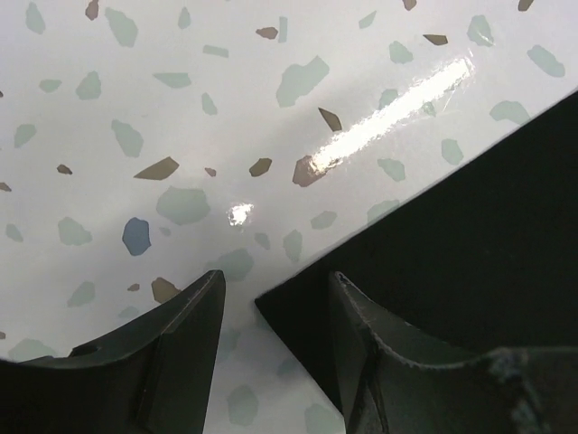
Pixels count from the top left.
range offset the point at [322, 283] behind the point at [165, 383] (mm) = 76
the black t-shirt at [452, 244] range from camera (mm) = 156
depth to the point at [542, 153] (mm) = 155
